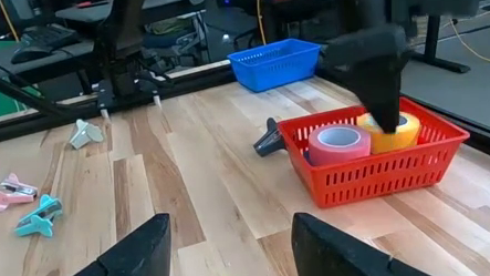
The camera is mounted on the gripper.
Input: In a 1x2 grid whose cells are indexed by increasing x, which cell contains the yellow tape roll near (398, 141), column 1 or column 0?
[A] column 1
[B] column 0
Output: [A]
Input: To put the red basket near (376, 175) at the image centre by sliding the object itself, should it move left or right?
[A] left
[B] right
Output: [A]
